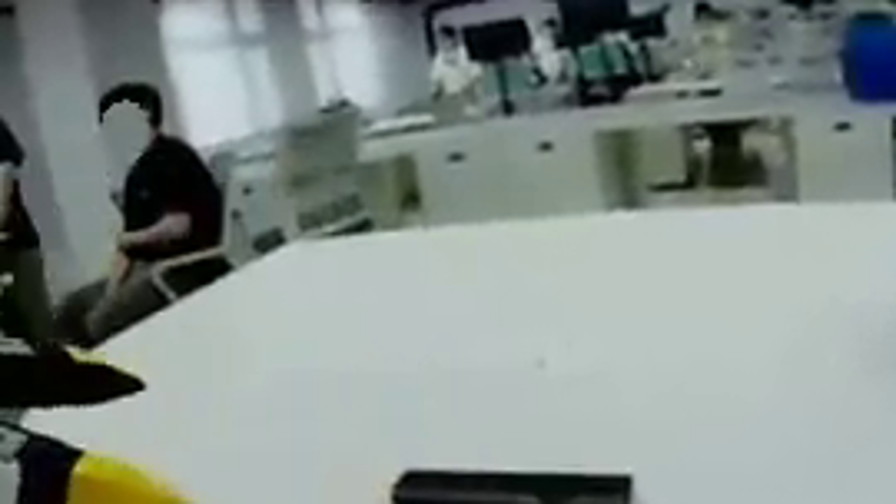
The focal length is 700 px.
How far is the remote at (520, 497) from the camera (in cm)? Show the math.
True span ≈ 15.0 cm
Endpoints: (389, 495), (632, 500)
Span in pixels = sqrt((632 - 389)^2 + (500 - 495)^2) = 243 px
Distance = focal length * true span / span in pixels = 700 * 15.0 / 243 = 43.2 cm
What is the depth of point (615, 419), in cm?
49.0
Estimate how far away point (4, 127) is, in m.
2.138
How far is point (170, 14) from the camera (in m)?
3.946
